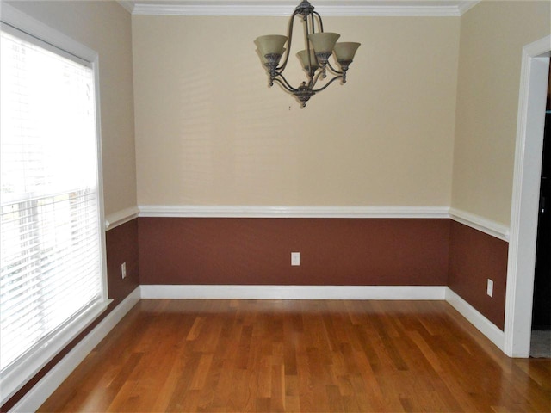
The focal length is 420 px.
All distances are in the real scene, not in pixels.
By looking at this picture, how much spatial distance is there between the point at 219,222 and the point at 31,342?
6.41 ft

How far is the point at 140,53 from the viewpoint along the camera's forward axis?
12.3 feet

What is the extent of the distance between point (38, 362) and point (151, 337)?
0.98 meters

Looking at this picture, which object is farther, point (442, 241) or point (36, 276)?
point (442, 241)

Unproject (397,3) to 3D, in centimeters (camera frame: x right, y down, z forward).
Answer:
(105, -174, 359)

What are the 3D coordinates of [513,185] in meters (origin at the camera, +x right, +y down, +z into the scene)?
(1.61, -0.14, 2.82)

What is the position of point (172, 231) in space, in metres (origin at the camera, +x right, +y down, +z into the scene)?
(-0.98, 0.24, 3.96)

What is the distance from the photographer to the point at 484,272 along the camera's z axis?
3256 millimetres

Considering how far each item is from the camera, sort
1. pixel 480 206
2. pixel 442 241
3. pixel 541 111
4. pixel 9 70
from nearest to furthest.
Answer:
pixel 9 70
pixel 541 111
pixel 480 206
pixel 442 241

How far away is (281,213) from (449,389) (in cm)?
199

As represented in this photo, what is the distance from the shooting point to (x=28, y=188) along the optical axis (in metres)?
2.19

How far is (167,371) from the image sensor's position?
2686 mm

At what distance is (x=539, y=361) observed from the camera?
2.82m

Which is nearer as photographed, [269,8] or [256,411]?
[256,411]

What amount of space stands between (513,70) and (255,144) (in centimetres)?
208

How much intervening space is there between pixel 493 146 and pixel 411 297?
1.61 metres

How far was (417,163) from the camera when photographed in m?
3.84

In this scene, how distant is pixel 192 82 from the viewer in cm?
376

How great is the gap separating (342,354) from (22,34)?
8.84ft

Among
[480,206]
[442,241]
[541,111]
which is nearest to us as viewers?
[541,111]

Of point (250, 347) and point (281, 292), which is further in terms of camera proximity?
point (281, 292)

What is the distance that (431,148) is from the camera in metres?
3.82

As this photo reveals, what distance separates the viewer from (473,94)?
3.43 m
